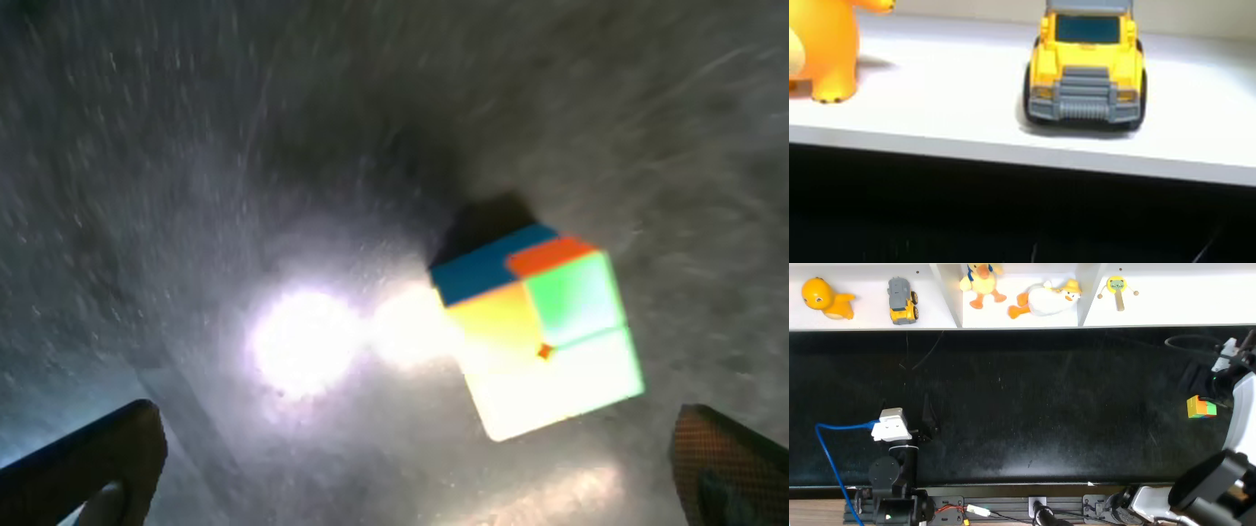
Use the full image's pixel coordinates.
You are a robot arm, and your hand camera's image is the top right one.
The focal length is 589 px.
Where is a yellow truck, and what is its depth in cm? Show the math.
Position in the image: (1088, 51)
Endpoints: (1035, 40), (1143, 50)
Size in the image = √((1143 - 1035)² + (50 - 40)²) = 108 px
Real size ≈ 5.5 cm
Depth = focal length × real size / size in the image = 589 × 5.5 / 108 = 30.0 cm
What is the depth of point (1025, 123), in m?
0.320
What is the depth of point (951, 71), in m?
0.378
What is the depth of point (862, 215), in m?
0.404
